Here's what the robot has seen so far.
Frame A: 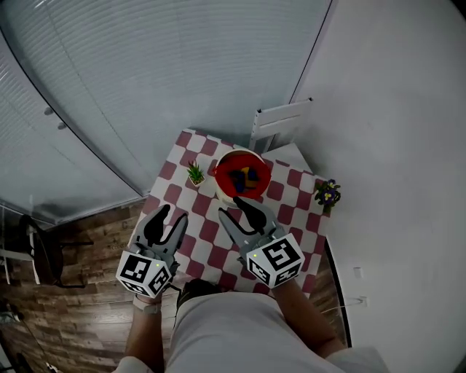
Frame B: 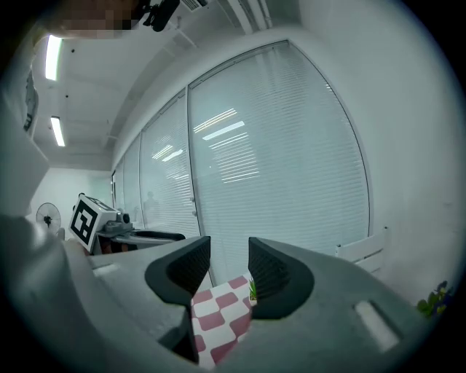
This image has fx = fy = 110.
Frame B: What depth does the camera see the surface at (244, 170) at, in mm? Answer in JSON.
{"result_mm": 671}
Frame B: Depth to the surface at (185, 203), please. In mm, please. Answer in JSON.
{"result_mm": 887}
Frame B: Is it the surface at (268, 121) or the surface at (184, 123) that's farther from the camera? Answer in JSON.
{"result": "surface at (184, 123)"}
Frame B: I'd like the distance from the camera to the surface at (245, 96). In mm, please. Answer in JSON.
{"result_mm": 667}
